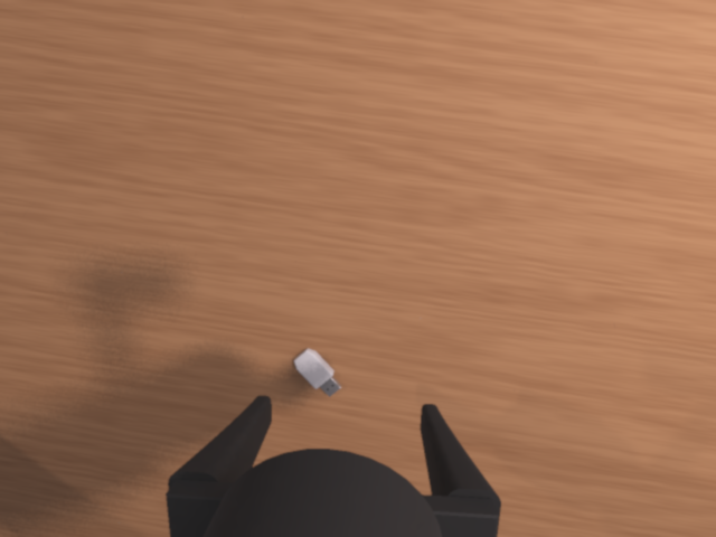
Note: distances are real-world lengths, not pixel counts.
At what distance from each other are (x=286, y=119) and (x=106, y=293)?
0.193 metres

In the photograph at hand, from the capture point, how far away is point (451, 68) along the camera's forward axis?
0.221 metres

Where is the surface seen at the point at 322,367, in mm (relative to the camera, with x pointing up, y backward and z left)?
(-74, -256, 26)

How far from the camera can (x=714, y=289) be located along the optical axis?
237 millimetres

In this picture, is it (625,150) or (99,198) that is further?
(99,198)

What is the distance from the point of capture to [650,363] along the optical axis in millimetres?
249

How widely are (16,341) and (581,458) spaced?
46.0 cm

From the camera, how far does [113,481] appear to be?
0.969 feet

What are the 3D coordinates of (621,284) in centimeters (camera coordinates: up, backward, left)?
(-1.1, -24.0, -18.6)

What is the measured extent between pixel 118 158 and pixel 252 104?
0.106 m

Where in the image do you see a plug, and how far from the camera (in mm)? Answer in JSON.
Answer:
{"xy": [317, 371], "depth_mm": 256}

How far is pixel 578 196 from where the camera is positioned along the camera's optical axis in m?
0.231

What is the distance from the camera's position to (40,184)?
252 millimetres

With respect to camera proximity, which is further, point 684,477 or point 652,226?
point 684,477

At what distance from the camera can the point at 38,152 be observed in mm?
247

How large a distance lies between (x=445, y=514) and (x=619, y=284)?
0.226 metres

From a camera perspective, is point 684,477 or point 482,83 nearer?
point 482,83

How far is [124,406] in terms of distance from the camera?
0.281 m
